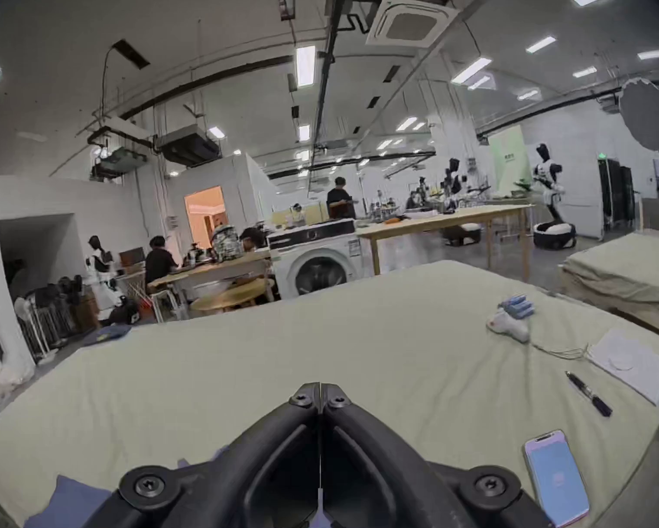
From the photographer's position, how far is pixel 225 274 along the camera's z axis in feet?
5.735

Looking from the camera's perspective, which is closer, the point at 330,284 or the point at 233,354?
the point at 233,354

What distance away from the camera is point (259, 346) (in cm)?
69.8

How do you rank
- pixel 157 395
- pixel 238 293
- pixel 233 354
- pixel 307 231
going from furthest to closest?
1. pixel 238 293
2. pixel 307 231
3. pixel 233 354
4. pixel 157 395

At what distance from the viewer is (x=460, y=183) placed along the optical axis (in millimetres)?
3843

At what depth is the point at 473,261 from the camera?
10.221 feet

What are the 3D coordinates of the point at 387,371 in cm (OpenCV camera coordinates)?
(12.7, 22.6, 48.3)

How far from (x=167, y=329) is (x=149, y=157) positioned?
248.32 inches

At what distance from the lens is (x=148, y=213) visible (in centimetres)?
513.0

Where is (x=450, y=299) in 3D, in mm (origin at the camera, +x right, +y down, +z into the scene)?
(407, 113, 757)

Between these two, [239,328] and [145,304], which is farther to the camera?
[145,304]

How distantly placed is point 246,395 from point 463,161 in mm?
7135

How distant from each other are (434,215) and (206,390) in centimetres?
194.7

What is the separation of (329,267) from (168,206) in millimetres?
6025

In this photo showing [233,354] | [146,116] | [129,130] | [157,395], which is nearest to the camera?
[157,395]

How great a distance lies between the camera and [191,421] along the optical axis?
39.0 cm

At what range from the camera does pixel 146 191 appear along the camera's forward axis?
5.029m

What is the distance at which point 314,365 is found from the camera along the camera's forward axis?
0.559m

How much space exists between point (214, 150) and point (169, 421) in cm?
663.6

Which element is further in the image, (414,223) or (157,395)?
(414,223)

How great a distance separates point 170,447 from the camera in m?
0.313

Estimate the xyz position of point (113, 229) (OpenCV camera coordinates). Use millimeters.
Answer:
(-4965, -876, 4197)

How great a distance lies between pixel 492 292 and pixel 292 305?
77.4cm
